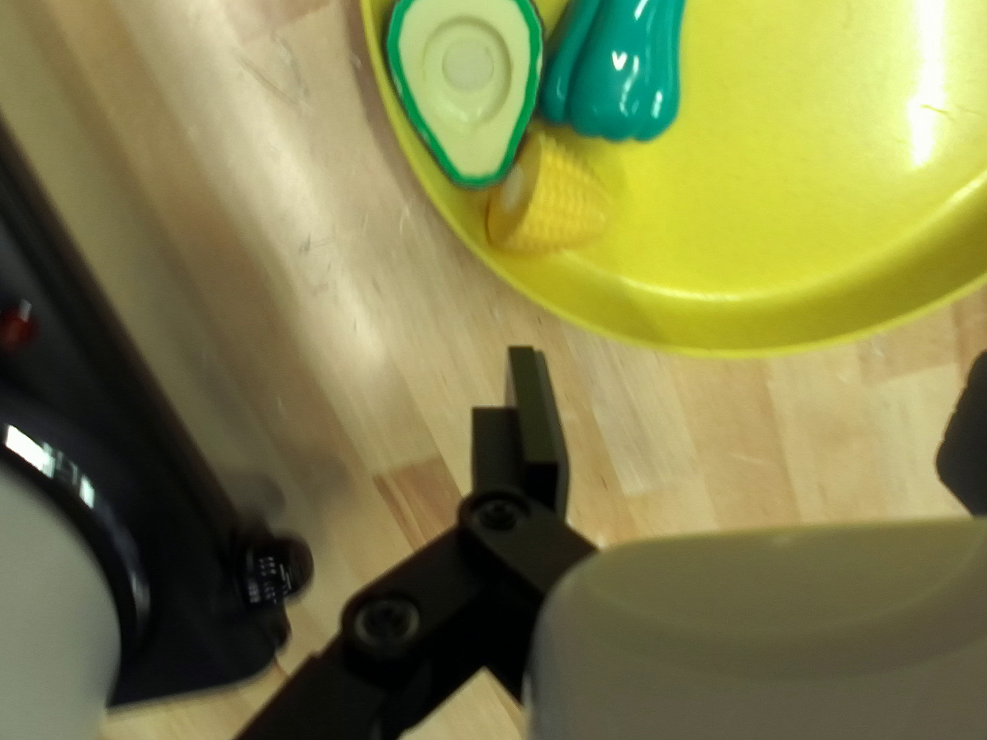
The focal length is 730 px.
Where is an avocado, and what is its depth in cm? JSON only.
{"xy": [462, 42], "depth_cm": 22.3}
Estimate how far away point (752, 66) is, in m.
0.24
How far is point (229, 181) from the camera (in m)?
0.27
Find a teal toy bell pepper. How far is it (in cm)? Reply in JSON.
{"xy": [613, 65], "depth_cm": 22.0}
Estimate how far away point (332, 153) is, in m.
0.27
